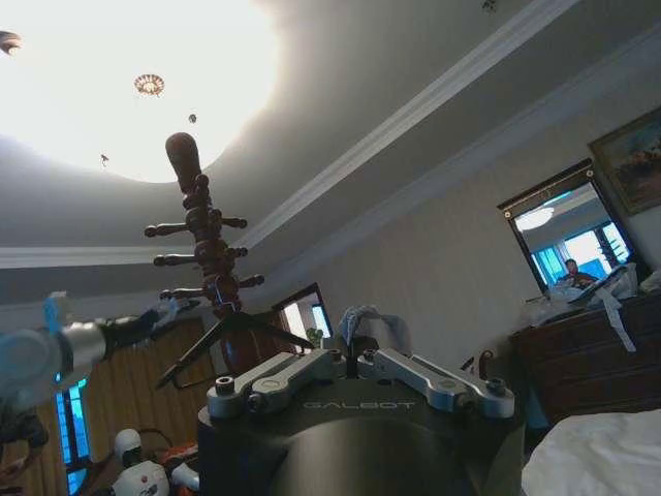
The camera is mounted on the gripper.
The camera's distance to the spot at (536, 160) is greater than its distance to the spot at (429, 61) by 2.5 ft.
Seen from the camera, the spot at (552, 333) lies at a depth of 9.1 ft.
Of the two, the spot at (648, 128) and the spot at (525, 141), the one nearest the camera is the spot at (648, 128).
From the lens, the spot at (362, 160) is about 10.6 ft away.
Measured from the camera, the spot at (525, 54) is 8.3 ft away.
